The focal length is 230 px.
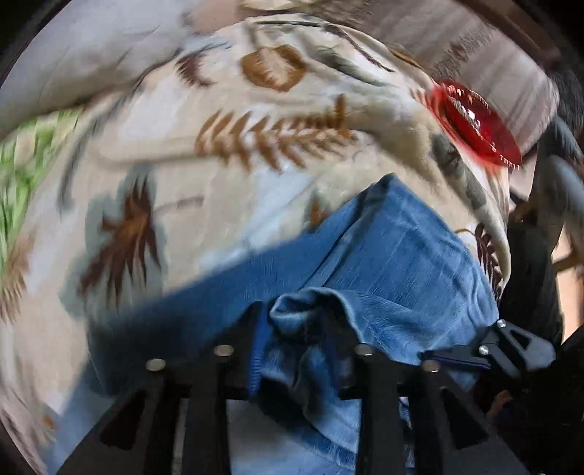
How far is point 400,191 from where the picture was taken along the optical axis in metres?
0.140

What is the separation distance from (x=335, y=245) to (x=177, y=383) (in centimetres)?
11.3

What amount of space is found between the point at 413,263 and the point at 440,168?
0.137 m

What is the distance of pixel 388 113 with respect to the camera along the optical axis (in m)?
0.167

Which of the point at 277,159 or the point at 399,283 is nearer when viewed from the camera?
the point at 399,283

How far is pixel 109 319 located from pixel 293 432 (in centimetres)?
15.2

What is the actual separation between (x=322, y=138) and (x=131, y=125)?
21.6cm

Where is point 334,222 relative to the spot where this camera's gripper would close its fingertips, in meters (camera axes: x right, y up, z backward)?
(0.029, 0.053, -0.012)

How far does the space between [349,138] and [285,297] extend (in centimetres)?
16.7

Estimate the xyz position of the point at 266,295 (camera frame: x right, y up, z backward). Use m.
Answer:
(-0.013, -0.024, -0.122)

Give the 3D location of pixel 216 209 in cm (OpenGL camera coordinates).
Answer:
(-5.6, 3.2, -16.2)

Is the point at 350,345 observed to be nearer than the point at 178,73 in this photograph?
Yes

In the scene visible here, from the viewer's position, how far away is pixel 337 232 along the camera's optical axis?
141mm

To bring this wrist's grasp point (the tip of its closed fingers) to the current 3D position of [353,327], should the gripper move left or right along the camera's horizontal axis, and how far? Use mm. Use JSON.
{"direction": "right", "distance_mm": 29}

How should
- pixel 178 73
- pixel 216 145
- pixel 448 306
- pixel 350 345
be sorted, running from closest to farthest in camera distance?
pixel 350 345, pixel 448 306, pixel 216 145, pixel 178 73

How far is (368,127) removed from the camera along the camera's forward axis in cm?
19.1

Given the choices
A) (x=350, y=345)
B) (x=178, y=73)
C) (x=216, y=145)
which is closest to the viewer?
(x=350, y=345)

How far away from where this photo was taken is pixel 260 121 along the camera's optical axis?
0.198 meters

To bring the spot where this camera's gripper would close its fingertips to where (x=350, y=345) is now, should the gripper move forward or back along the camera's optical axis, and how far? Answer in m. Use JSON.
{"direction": "back", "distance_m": 0.047}

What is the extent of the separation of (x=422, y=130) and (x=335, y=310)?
0.624 feet

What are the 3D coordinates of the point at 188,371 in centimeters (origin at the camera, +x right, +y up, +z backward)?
(-3.8, -4.4, -6.9)

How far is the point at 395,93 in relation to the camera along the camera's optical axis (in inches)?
6.39

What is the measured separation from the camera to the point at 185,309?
11.9 cm

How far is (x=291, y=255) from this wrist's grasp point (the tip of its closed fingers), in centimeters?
3.2

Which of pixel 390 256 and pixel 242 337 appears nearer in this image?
pixel 242 337

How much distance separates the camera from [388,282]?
12.5cm

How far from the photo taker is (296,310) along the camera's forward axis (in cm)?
11.9
